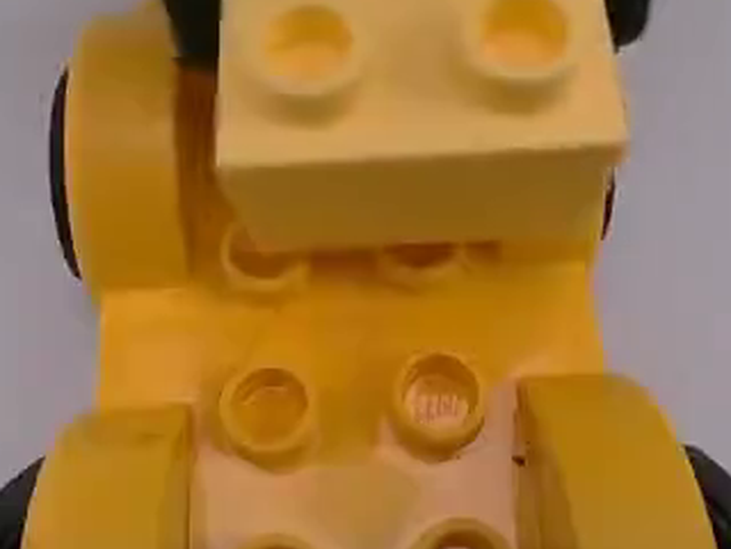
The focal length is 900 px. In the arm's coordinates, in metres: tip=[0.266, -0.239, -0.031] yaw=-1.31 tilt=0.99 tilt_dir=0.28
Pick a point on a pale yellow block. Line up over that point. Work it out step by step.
Pale yellow block: pixel (419, 120)
Going straight down, the gripper lands at: (371, 499)
Error right in the image ≈ 0.006 m
Error up in the image ≈ 0.021 m
Image right, in the arm's axes = (cos(yaw), sin(yaw)) = (cos(-1.31), sin(-1.31)) = (0.258, -0.966)
Image up, in the arm's axes = (-sin(yaw), cos(yaw)) = (0.966, 0.258)
Move = error right × image right + error up × image up = 0.006 × (0.258, -0.966) + 0.021 × (0.966, 0.258) = (0.022, 0.000) m
New position = tip + move = (0.266, -0.239) + (0.022, 0.000) = (0.288, -0.239) m
Length of the move = √(0.022² + 0.000²) = 0.022 m
Lined up already (within 0.02 m)? 0.022 ≥ 0.02, so no
